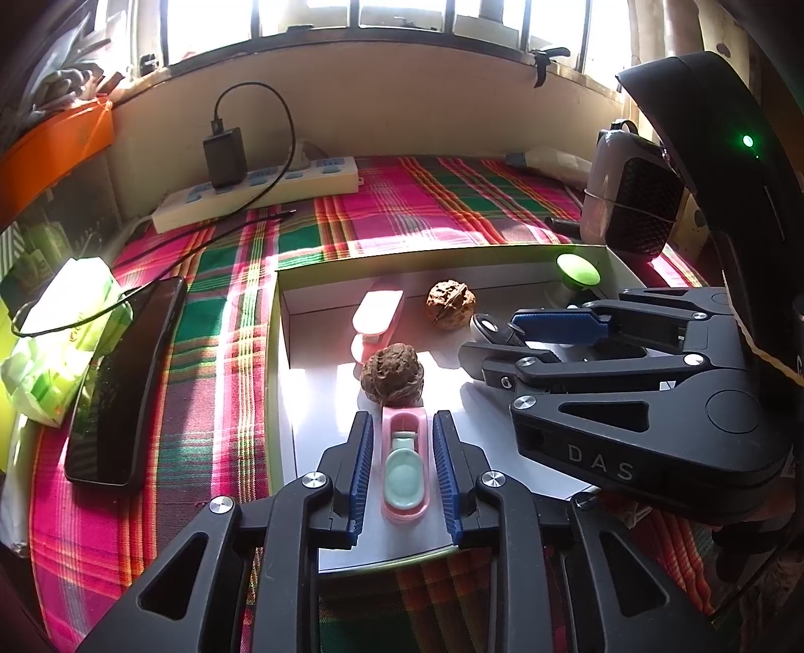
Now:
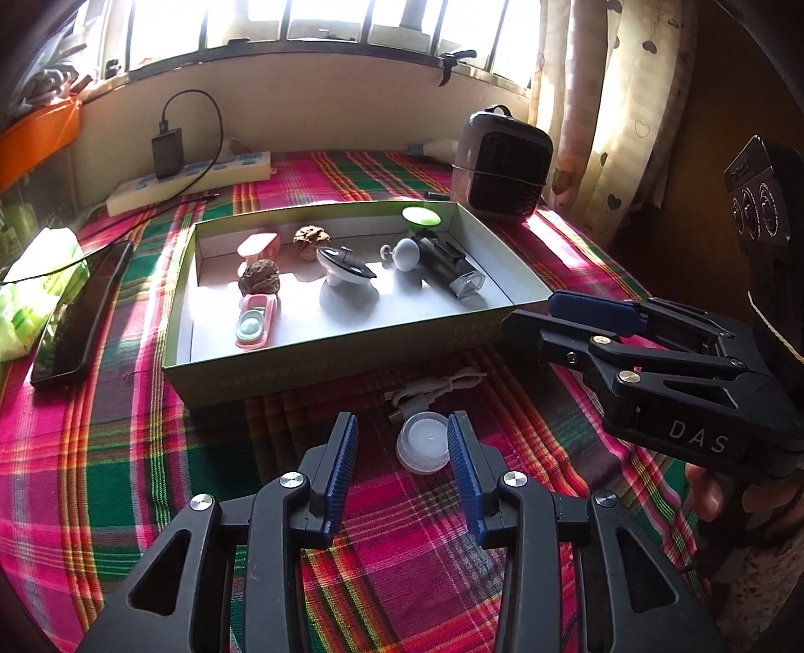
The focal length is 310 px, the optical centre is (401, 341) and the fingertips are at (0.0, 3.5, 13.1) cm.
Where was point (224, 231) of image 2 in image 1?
[321, 281]
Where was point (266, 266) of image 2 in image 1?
[407, 361]
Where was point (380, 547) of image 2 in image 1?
out of view
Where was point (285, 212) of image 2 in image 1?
[409, 257]
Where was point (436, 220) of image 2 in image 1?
[595, 276]
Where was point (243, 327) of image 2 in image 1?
[394, 482]
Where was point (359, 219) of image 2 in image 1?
[501, 267]
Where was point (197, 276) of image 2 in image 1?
[287, 349]
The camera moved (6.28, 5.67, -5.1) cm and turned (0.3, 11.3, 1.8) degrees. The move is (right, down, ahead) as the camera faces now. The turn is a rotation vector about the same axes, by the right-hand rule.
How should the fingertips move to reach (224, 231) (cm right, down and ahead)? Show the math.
Match in image 1: (321, 281)
Lens distortion: too large to triangulate
Estimated depth ~ 20.6 cm
Right of the camera ~ -14.0 cm
Down from the camera ~ -8.7 cm
Offset = (right, down, depth) - fingertips = (-14.0, -8.7, 20.6) - (0.0, 3.5, 13.1) = (-14.0, -12.2, 7.5) cm
If I closed now, would that point be between the fingertips? no
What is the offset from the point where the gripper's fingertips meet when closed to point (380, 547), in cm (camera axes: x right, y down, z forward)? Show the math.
Match in image 1: out of view, so can't triangulate
Estimated depth ~ 11.3 cm
Right of the camera ~ -0.9 cm
Down from the camera ~ 8.9 cm
Offset = (right, down, depth) - fingertips = (-0.9, 8.9, 11.3) - (0.0, 3.5, 13.1) = (-0.9, 5.4, -1.8) cm
If I closed now, would that point be between the fingertips? no
